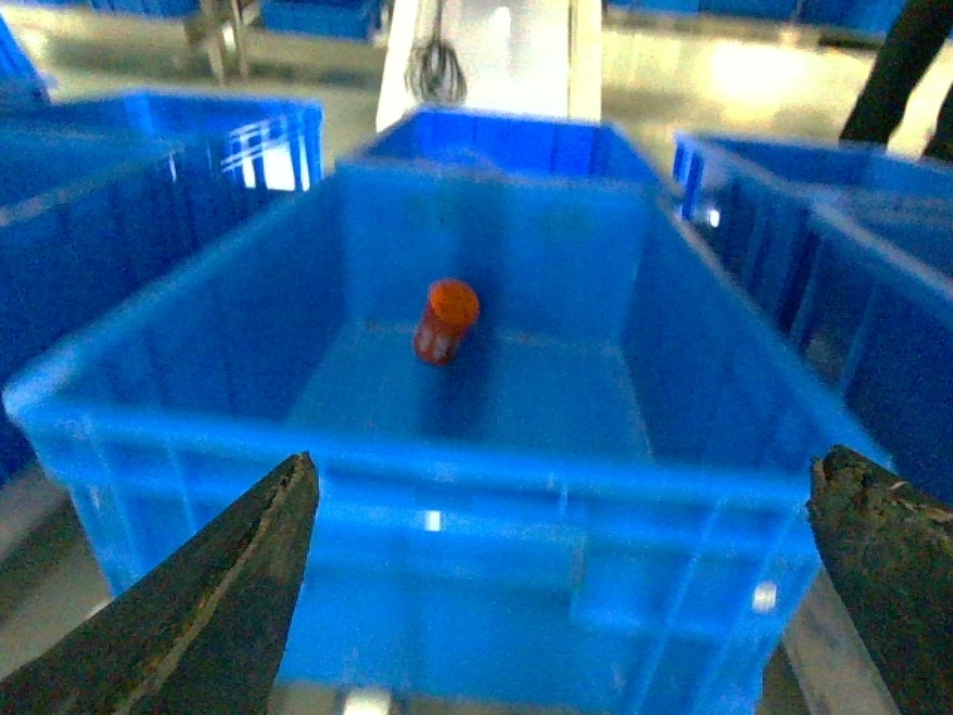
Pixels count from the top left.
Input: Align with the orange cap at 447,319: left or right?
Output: The orange cap at 447,319? left.
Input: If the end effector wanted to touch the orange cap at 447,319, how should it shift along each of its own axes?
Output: It's 5.0 cm left, 15.8 cm down and 40.8 cm forward in the gripper's frame.
